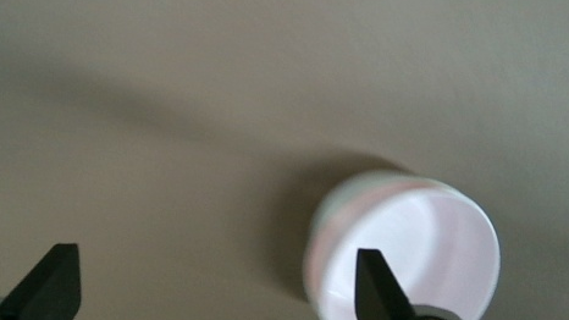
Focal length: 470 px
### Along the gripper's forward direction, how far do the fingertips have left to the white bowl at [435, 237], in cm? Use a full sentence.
Ignoring sideways offset, the white bowl at [435, 237] is ahead of the fingertips along the gripper's axis by 14.2 centimetres.

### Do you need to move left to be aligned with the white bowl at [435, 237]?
No.

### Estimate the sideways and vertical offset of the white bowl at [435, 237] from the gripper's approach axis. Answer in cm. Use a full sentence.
In the gripper's own frame, pointing the fingers straight at the white bowl at [435, 237] calls for a shift of 13.3 centimetres right and 4.3 centimetres down.

